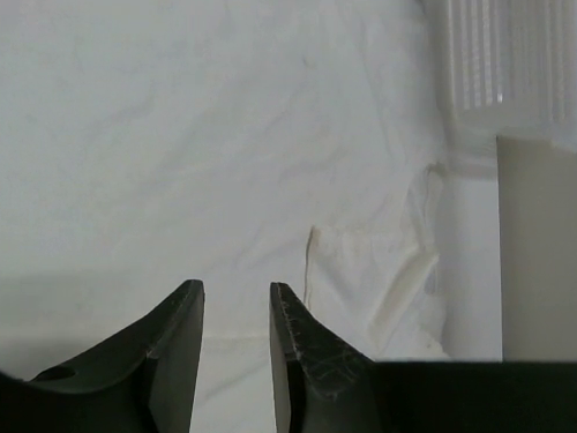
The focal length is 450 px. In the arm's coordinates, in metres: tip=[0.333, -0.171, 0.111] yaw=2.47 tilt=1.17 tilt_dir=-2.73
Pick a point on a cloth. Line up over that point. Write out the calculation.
Cloth: pixel (179, 133)
Where the gripper would land: (88, 285)
Gap right in the image ≈ 0.050 m
Gap up in the image ≈ 0.085 m
Image right, in the arm's axes = (cos(yaw), sin(yaw)) = (cos(2.47), sin(2.47)) = (-0.783, 0.622)
Image up, in the arm's axes = (-sin(yaw), cos(yaw)) = (-0.622, -0.783)
Move = gap right * image right + gap up * image up = 0.050 * (-0.783, 0.622) + 0.085 * (-0.622, -0.783) = (-0.092, -0.035) m
Goal = tip + move = (0.333, -0.171) + (-0.092, -0.035) = (0.241, -0.206) m
Length of the move = sqrt((-0.092)^2 + (-0.035)^2) = 0.098 m
Lined up before moving (within 0.02 m)? 0.098 >= 0.02, so no
